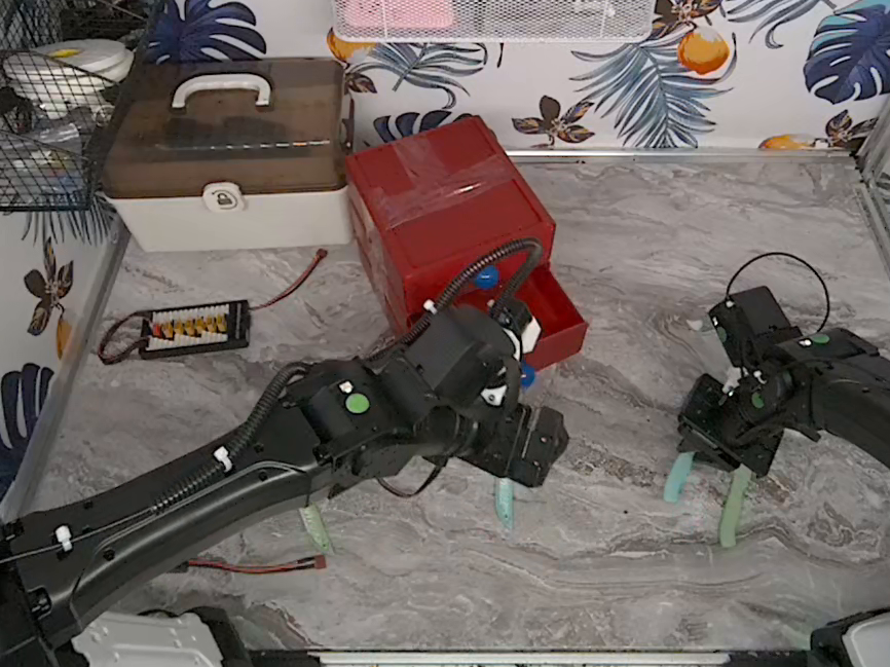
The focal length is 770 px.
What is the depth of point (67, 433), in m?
0.953
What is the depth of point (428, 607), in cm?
82.1
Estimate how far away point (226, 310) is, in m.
1.034
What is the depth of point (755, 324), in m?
0.721
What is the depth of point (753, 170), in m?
1.226
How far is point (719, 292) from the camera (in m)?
1.077
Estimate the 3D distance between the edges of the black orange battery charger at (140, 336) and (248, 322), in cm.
14.2
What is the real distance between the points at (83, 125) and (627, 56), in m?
0.737
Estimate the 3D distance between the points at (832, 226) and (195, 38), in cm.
98.4
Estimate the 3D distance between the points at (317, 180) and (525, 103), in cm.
37.7
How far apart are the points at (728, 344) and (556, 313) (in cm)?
24.3
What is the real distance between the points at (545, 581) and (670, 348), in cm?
34.6
